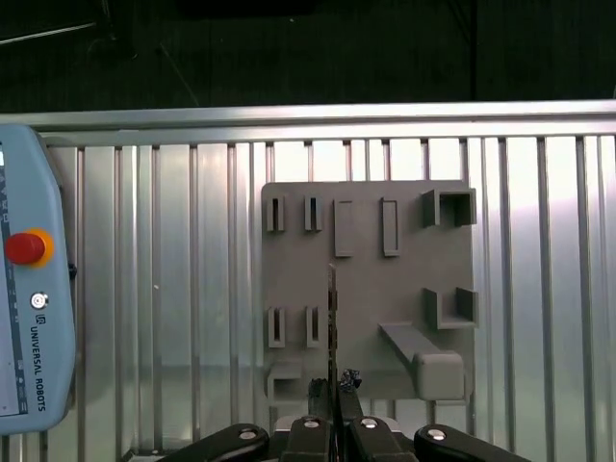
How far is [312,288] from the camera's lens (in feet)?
1.24

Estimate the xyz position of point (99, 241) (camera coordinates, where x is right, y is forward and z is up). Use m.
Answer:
(-0.214, 0.388, -0.006)

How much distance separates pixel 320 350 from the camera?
37.6 centimetres

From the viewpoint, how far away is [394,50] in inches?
46.36

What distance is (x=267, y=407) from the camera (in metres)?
0.38

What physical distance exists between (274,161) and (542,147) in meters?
0.27

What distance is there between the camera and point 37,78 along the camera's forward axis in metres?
1.20

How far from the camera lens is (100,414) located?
0.39m

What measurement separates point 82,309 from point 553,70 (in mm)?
1397

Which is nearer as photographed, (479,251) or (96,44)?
(479,251)

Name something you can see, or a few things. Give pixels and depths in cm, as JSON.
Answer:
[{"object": "red stop button", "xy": [24, 247], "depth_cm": 33.5}]

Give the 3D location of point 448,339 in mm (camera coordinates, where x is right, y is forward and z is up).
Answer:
(138, 376, -103)

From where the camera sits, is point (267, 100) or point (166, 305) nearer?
point (166, 305)

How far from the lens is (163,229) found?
15.27 inches

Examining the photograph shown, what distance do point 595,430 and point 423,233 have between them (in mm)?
262

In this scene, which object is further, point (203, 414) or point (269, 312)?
point (203, 414)

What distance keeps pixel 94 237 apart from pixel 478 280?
39.3 cm

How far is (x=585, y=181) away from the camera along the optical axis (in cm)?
38.3
